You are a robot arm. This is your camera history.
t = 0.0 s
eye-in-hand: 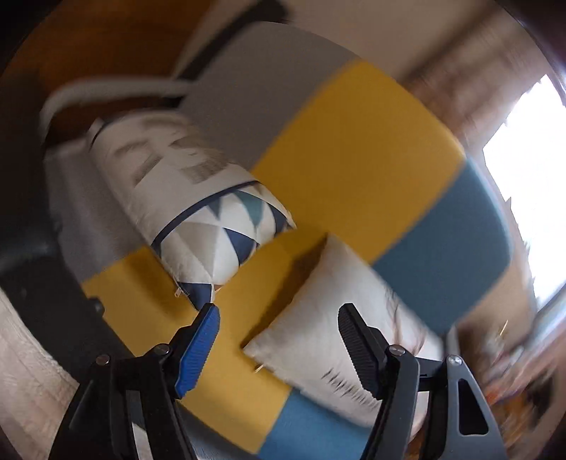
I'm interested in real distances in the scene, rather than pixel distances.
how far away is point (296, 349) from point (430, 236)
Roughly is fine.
approx. 412 mm
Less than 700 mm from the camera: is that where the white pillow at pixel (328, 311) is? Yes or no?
yes
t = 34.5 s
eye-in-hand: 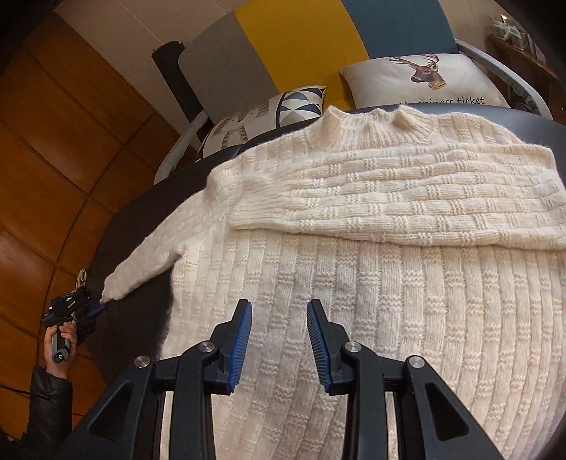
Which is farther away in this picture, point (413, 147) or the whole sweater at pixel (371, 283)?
point (413, 147)
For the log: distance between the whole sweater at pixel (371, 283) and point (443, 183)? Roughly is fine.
approx. 111 mm
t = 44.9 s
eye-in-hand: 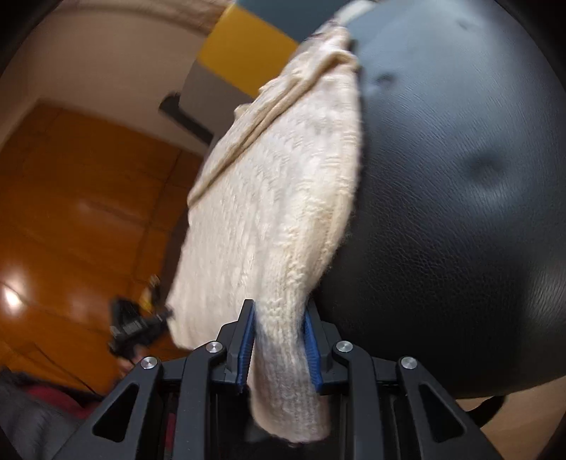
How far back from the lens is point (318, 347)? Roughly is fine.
approx. 80 mm
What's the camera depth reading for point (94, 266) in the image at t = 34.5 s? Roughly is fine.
approx. 628 mm
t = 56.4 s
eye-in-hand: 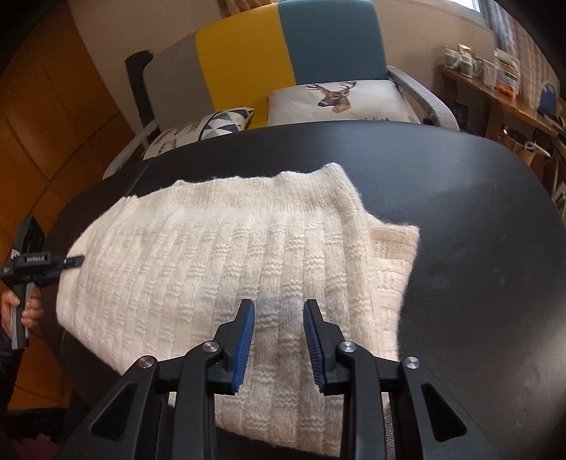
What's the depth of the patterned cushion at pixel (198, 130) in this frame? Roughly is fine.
approx. 704 mm
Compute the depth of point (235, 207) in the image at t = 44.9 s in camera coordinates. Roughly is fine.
approx. 258 mm
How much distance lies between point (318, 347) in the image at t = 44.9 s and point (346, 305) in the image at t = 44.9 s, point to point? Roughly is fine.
approx. 41 mm
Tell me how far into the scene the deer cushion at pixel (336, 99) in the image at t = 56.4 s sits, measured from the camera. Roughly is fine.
approx. 553 mm
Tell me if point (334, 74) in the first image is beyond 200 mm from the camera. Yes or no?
yes
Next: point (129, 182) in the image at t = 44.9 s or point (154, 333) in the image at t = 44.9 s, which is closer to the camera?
point (154, 333) in the image at t = 44.9 s
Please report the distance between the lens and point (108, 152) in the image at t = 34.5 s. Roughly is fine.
approx. 838 mm
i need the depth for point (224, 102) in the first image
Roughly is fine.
approx. 479 mm
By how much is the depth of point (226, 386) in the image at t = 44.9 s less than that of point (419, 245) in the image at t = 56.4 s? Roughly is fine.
120 mm
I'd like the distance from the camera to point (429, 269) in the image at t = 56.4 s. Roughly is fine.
approx. 169 mm
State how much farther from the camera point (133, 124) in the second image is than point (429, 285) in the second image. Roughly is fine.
approx. 834 mm
